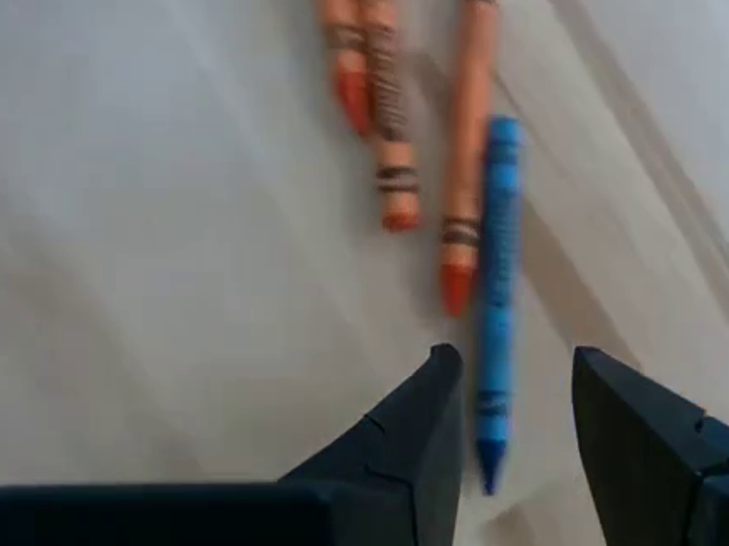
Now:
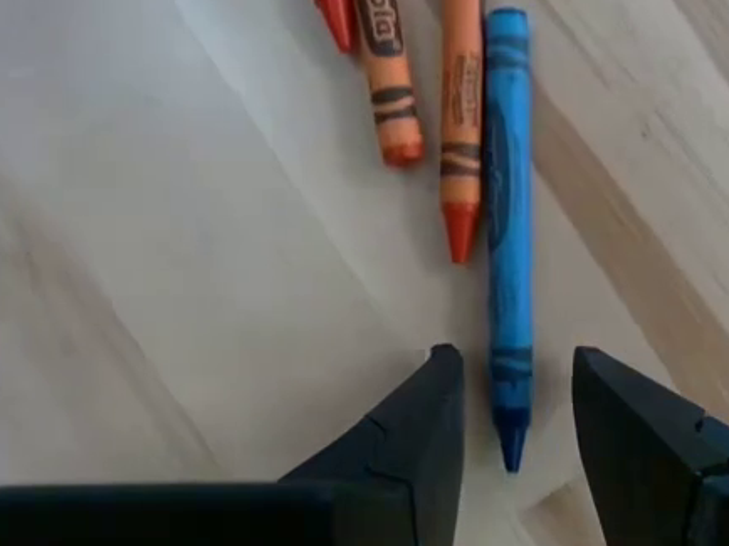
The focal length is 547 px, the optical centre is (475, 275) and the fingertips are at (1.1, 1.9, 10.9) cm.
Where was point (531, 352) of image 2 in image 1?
[509, 394]
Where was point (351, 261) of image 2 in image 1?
[349, 307]
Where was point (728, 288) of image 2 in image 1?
[651, 345]
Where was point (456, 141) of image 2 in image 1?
[462, 216]
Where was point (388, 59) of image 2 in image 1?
[397, 144]
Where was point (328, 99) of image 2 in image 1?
[337, 169]
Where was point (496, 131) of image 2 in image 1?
[495, 212]
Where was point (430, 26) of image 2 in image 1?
[432, 123]
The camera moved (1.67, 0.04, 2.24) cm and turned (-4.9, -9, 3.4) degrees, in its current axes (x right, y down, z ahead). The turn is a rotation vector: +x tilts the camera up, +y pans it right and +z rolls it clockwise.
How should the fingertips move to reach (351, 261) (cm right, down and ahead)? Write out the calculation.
Match in image 1: (349, 307)
Lens distortion: small
Without the rotation = (349, 307) rotated by (4.9, 9, -3.4) degrees = (438, 265)
Shift in x = 438 - 351 = 87 px
Pixels from centre = 438 - 475 = -37 px
Depth = (focal length * move right - pixels from centre * move ahead) / shift = (547 * 1.67 - (-37) * 2.24) / 87 = (913.49 - (-82.88)) / 87 = 996.37 / 87 = 11.5 cm
Right of the camera = (x - centre x) * depth / focal length = (351 - 475) * 11.5 / 547 = -2.6 cm
Down from the camera = (y - centre y) * depth / focal length = (261 - 275) * 11.5 / 547 = -0.3 cm
Offset = (right, down, depth) - fingertips = (-2.6, -0.3, 11.5) - (1.1, 1.9, 10.9) = (-3.7, -2.2, 0.6) cm
Between the fingers? no
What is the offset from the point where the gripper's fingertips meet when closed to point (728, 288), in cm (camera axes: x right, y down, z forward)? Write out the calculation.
Match in image 1: (651, 345)
Lens distortion: small
Without the rotation = (651, 345) rotated by (4.9, 9, -3.4) degrees = (753, 287)
Shift in x = 753 - 728 = 25 px
Pixels from centre = 753 - 475 = 278 px
Depth = (focal length * move right - pixels from centre * move ahead) / shift = (547 * 1.67 - 278 * 2.24) / 25 = (913.49 - 622.72) / 25 = 290.77 / 25 = 11.6 cm
Right of the camera = (x - centre x) * depth / focal length = (728 - 475) * 11.6 / 547 = 5.4 cm
Down from the camera = (y - centre y) * depth / focal length = (288 - 275) * 11.6 / 547 = 0.3 cm
Offset = (right, down, depth) - fingertips = (5.4, 0.3, 11.6) - (1.1, 1.9, 10.9) = (4.3, -1.6, 0.7) cm
Between the fingers? maybe
